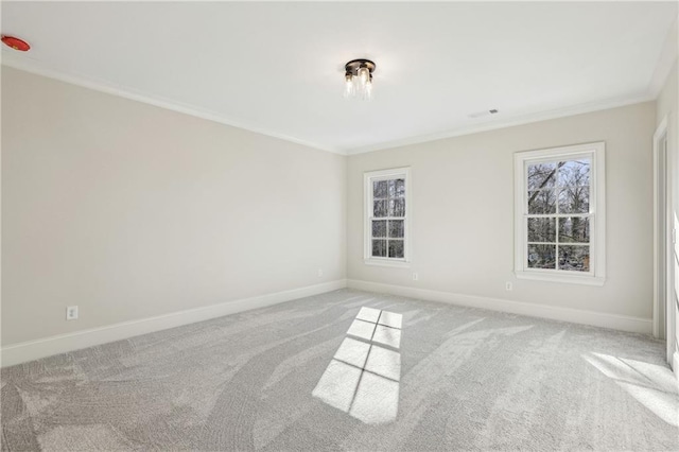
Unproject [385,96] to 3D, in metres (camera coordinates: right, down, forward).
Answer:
(0.51, -1.45, 3.73)

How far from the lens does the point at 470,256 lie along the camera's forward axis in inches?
193

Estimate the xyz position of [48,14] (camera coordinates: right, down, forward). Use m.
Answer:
(-2.01, -1.46, 2.31)

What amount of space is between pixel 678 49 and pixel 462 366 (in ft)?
9.91

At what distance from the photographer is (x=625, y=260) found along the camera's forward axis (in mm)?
3764

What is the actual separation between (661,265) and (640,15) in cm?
248

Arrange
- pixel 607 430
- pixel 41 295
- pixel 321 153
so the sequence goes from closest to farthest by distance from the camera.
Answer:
1. pixel 607 430
2. pixel 41 295
3. pixel 321 153

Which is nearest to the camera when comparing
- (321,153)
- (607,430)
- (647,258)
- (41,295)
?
(607,430)

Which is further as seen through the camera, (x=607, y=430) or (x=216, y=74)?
(x=216, y=74)

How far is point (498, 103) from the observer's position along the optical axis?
3953 mm

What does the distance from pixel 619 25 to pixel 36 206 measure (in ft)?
16.3

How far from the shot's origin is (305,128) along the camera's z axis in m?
4.98

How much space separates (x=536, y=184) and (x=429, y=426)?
367cm

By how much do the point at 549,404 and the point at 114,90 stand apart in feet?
15.4

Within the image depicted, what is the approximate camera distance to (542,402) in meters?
2.26

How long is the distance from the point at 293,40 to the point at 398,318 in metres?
3.29

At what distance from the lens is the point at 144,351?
316 centimetres

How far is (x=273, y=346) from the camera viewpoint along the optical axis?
3.29m

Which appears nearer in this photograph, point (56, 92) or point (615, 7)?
point (615, 7)

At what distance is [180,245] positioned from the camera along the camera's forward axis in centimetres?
401

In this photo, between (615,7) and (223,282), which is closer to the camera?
(615,7)

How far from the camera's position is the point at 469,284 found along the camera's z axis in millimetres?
4906

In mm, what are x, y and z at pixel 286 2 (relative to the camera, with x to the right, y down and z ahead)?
(-340, -1446, 2170)
